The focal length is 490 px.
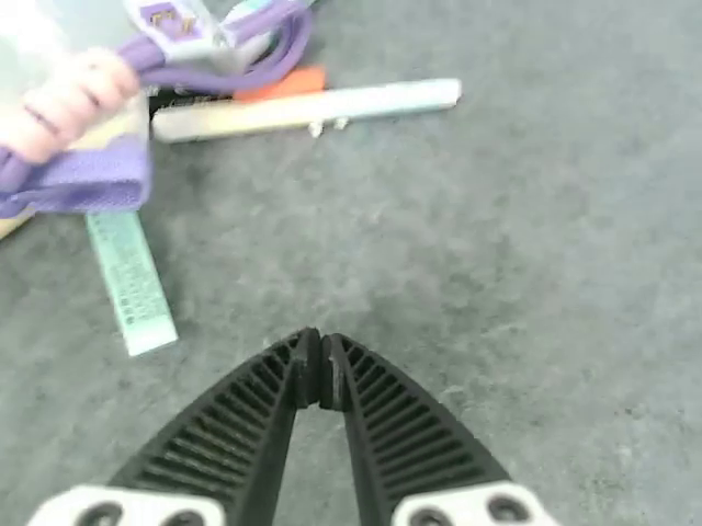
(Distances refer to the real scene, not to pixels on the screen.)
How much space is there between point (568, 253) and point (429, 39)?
0.14m

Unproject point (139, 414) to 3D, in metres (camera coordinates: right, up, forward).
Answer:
(-0.079, -0.054, 0.177)

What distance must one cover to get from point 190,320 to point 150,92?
9.8 centimetres

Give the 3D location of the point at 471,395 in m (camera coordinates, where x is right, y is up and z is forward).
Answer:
(0.049, -0.059, 0.221)

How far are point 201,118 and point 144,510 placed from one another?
0.562 feet

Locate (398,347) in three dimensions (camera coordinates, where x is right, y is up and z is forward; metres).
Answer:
(0.016, -0.037, 0.216)

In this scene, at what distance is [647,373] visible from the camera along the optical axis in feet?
0.84

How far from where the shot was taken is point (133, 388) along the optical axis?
0.586ft

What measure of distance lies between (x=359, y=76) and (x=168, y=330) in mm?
152

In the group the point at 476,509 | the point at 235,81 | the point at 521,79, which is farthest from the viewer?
the point at 521,79

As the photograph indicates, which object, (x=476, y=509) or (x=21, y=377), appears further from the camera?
(x=21, y=377)

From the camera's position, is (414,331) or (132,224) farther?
(414,331)

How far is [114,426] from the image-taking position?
6.84 inches

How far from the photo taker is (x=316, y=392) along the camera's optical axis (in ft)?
0.41

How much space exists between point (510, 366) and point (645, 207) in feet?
0.46

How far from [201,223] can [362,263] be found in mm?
70

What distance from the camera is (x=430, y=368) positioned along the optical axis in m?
0.22

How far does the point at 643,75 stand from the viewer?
0.32 meters

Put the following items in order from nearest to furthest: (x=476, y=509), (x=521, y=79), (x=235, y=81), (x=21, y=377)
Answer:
(x=476, y=509), (x=21, y=377), (x=235, y=81), (x=521, y=79)

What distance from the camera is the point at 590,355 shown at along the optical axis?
24.9 centimetres

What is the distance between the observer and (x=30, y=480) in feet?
0.53

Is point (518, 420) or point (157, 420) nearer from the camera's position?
point (157, 420)

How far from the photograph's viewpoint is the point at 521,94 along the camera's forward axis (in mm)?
282
